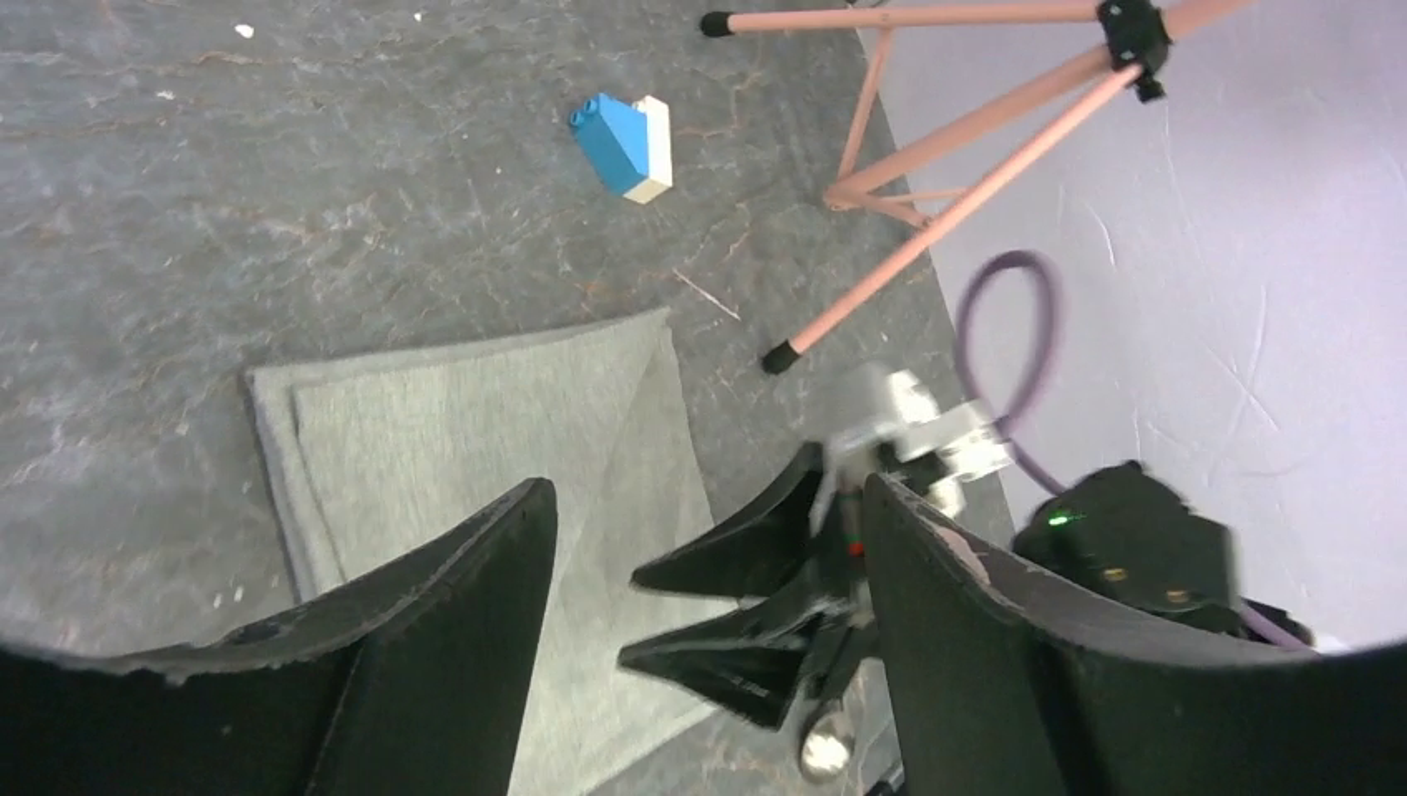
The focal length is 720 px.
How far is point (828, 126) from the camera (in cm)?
70.9
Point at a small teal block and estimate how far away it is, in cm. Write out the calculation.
Position in the image: (608, 123)
Endpoints: (591, 97), (643, 179)
Apparent size = √((643 - 591)² + (179 - 97)²) = 97 px
Real size ≈ 5.9 cm
Distance = focal length · real size / apparent size = 720 · 5.9 / 97 = 43.8 cm
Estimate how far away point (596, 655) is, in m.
0.400
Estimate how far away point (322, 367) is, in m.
0.336
